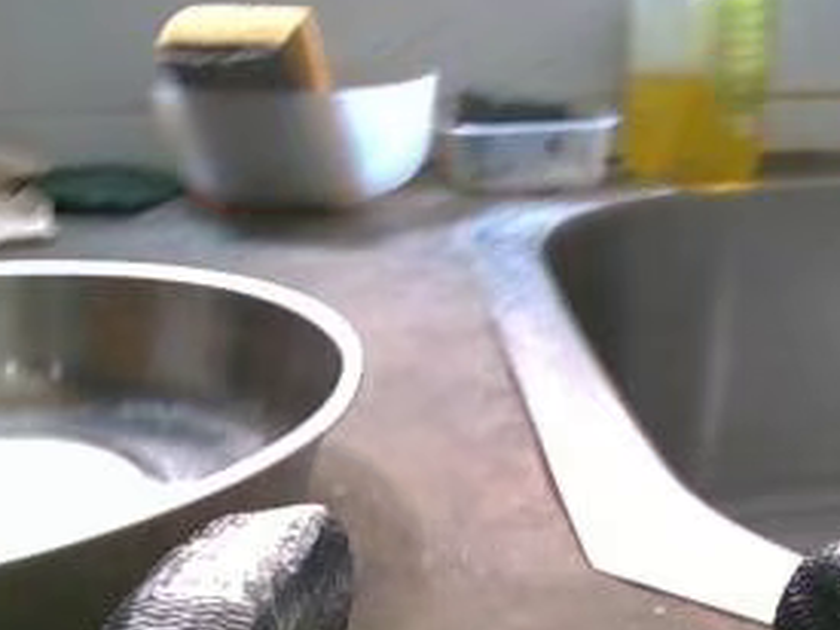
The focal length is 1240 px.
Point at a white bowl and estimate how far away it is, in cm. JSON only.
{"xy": [258, 148], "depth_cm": 55.5}
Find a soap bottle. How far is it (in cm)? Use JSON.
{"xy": [704, 16], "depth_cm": 60.5}
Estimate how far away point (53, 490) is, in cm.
28.2
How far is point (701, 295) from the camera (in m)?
0.632
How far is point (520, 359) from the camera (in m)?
0.371
